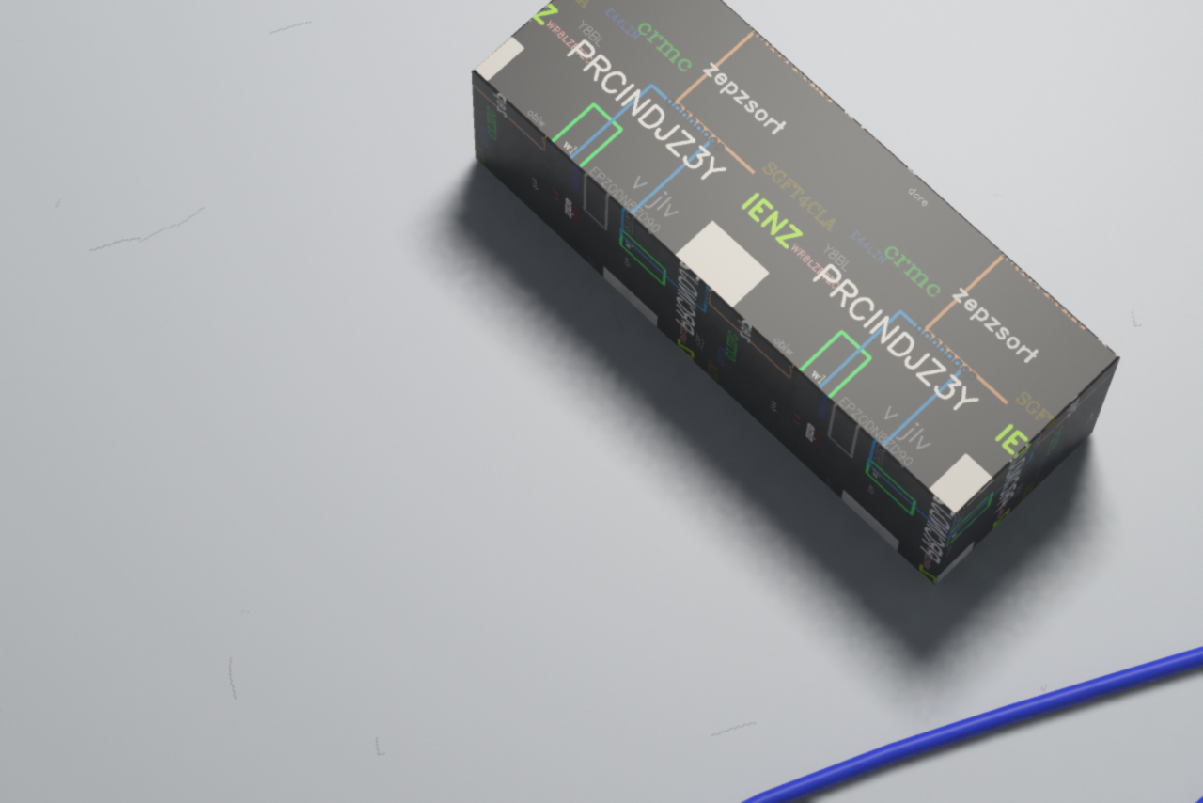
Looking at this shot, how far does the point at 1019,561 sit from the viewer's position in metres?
1.188

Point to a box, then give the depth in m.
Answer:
[793,262], 1.153 m

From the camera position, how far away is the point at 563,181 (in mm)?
1183

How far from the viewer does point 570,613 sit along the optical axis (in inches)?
46.46

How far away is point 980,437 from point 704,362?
0.109m

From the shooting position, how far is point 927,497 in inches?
44.53

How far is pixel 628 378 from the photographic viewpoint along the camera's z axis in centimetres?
120.9

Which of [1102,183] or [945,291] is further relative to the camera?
[1102,183]

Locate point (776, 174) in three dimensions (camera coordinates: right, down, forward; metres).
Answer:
(0.053, -0.069, 1.163)

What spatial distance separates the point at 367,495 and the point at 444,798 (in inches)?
3.96

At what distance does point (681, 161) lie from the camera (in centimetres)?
116.4

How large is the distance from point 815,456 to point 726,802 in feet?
0.365

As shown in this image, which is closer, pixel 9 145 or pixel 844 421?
pixel 844 421

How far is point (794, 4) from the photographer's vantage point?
1.257 meters

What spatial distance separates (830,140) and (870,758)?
0.619 feet

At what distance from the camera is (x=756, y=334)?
114.5 cm

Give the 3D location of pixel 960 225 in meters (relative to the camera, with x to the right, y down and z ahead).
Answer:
(0.109, -0.053, 1.158)
